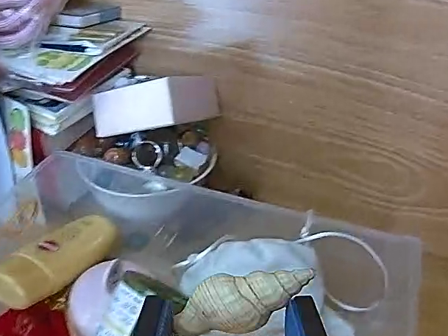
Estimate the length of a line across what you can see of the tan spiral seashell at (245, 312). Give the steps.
Real size ≈ 1.7 cm
Edge pixels: (243, 276), (247, 333)
Size in the image = sqrt((247 - 243)^2 + (333 - 276)^2) = 57 px
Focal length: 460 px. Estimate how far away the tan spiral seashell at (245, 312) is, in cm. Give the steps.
Distance from the camera = focal length * real size / size in the image = 460 * 1.7 / 57 = 13.7 cm
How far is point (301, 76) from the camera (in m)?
0.33
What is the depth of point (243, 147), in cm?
37.7
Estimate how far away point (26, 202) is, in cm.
28.8
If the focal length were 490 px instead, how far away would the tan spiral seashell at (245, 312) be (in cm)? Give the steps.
Distance from the camera = focal length * real size / size in the image = 490 * 1.7 / 57 = 14.6 cm
